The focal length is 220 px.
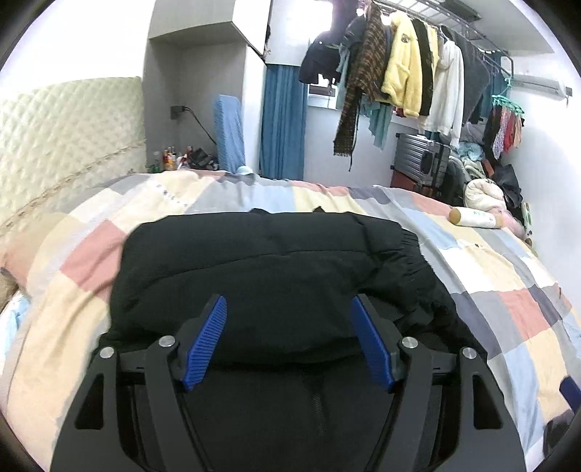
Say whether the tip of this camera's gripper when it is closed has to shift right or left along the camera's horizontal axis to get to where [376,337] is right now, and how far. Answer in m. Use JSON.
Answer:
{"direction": "right", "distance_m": 0.035}

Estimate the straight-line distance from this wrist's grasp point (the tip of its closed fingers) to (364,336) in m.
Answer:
0.055

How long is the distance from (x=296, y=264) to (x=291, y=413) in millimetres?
154

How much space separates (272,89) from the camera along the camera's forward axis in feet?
5.391

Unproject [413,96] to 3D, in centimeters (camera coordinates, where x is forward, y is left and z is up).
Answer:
(88.4, -67.5, 77.2)

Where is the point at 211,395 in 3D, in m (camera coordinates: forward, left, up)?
(0.182, 0.080, -0.162)

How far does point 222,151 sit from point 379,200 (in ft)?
2.278

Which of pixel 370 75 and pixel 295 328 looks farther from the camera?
pixel 370 75

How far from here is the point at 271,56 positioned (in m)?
1.437

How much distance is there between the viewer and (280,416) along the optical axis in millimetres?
169

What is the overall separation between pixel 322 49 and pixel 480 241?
1.541 meters

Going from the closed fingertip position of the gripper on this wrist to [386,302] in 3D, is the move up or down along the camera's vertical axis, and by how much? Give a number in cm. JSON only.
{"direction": "down", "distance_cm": 3.3}

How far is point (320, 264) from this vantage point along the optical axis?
209mm

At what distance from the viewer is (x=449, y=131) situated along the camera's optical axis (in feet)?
3.303

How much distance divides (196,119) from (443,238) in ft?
4.564

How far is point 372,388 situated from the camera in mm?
198

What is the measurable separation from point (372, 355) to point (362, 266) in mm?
160

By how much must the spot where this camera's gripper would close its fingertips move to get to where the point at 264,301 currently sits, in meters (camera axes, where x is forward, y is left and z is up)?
(0.060, 0.020, -0.020)

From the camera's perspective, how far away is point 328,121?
188.5 centimetres

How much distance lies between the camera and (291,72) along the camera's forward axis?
1.558 metres

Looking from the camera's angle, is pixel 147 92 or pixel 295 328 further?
pixel 147 92

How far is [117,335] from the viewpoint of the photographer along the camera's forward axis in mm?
222

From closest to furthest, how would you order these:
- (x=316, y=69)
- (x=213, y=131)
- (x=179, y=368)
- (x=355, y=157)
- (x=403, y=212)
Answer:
1. (x=179, y=368)
2. (x=403, y=212)
3. (x=213, y=131)
4. (x=316, y=69)
5. (x=355, y=157)

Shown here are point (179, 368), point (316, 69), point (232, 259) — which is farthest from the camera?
point (316, 69)

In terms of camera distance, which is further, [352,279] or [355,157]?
[355,157]

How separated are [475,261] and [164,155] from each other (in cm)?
149.5

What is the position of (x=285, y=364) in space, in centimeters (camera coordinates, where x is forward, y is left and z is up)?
(22.8, 0.3, -14.4)
